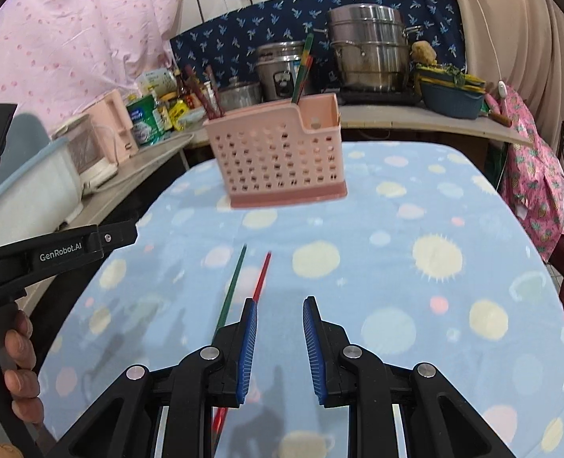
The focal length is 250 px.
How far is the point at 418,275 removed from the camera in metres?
0.222

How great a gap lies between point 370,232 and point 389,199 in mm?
81

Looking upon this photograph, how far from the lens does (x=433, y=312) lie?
18.6cm

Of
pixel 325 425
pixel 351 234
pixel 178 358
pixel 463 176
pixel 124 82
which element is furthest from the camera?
pixel 124 82

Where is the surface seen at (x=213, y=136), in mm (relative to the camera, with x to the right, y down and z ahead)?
(-98, -134, 327)

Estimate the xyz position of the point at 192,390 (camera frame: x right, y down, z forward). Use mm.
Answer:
(-25, 45, 55)

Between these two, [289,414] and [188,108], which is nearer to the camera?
[289,414]

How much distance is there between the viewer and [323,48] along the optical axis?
2.970 ft

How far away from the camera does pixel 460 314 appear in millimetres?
175

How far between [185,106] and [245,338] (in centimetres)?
113.0

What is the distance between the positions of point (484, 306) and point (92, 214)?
0.631 metres

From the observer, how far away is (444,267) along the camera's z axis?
0.721 feet

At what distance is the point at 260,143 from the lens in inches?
12.54

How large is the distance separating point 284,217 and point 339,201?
0.084m

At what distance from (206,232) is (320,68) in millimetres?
1055

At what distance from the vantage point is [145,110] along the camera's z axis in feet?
2.439

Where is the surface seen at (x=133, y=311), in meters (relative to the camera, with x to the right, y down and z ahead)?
(-0.190, 0.102, 0.260)

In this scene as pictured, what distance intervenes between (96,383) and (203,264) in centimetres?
21.1

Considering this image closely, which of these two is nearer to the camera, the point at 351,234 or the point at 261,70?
the point at 351,234

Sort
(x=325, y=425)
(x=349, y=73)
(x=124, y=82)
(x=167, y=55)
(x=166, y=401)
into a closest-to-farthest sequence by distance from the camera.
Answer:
(x=166, y=401)
(x=325, y=425)
(x=349, y=73)
(x=124, y=82)
(x=167, y=55)

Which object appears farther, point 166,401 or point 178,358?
point 178,358

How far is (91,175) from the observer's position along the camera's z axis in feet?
1.756

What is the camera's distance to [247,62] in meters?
1.030
